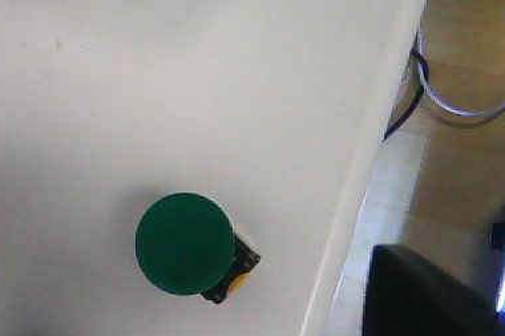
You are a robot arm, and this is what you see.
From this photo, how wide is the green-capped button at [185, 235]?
37 mm
